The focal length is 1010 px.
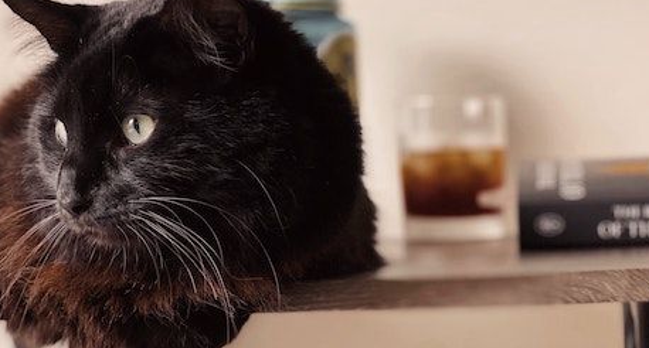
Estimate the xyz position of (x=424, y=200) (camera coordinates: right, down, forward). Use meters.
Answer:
(0.10, 0.03, 1.03)

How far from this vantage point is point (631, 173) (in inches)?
34.1

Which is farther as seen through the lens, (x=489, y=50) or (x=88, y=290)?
(x=489, y=50)

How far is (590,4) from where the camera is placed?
1132mm

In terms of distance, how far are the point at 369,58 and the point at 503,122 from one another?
0.18 metres

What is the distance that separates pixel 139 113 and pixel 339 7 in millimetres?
402

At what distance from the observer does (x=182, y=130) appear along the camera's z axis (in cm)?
68

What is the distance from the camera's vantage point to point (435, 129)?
1.09 meters

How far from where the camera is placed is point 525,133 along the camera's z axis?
1.15m

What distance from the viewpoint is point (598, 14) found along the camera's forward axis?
113cm

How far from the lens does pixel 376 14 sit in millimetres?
1165

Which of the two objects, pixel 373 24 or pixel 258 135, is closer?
pixel 258 135

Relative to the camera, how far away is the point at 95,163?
679 mm

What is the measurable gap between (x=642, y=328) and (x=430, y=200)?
12.9 inches

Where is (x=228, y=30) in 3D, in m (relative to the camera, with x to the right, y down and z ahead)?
(-0.07, -0.10, 0.69)

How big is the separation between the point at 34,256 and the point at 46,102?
11cm

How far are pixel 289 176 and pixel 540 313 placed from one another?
1.79 feet

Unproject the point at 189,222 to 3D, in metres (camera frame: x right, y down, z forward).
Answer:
(-0.09, 0.03, 0.69)

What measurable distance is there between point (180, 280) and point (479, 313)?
0.54 metres

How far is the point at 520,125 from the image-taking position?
1150 mm

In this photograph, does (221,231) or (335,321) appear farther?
(335,321)
